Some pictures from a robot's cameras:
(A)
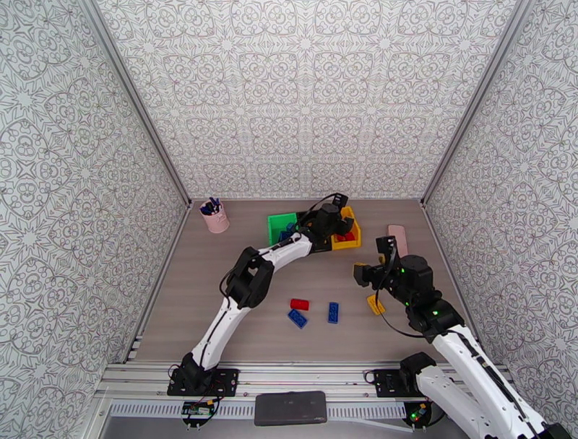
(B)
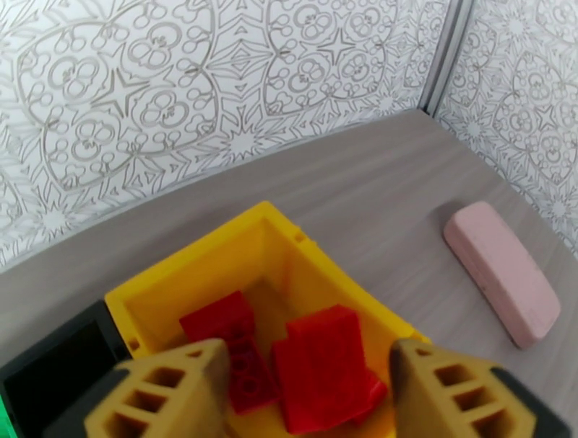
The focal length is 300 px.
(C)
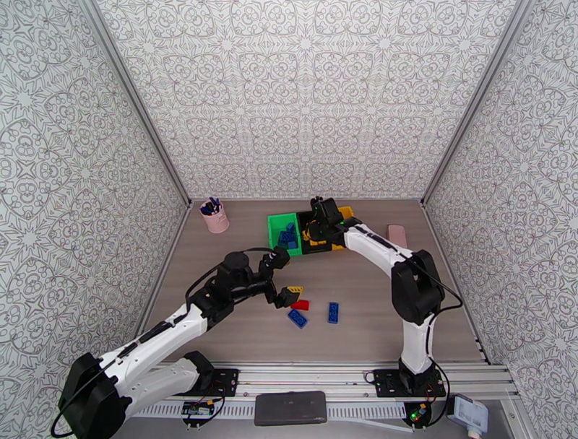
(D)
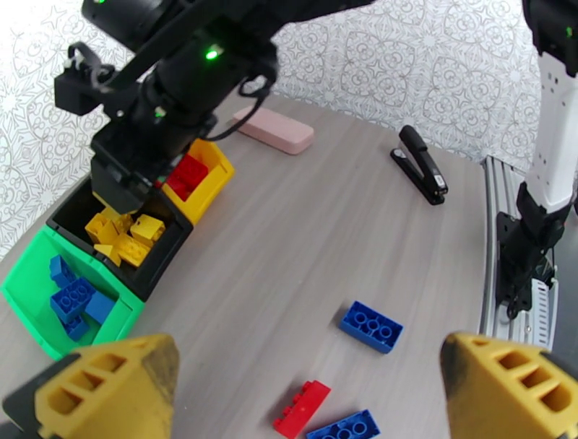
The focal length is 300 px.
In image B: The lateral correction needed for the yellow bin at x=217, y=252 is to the left.
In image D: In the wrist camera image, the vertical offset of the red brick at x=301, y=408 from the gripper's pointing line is 17.5 centimetres down.
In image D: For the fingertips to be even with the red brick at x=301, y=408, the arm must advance 6.1 centimetres.
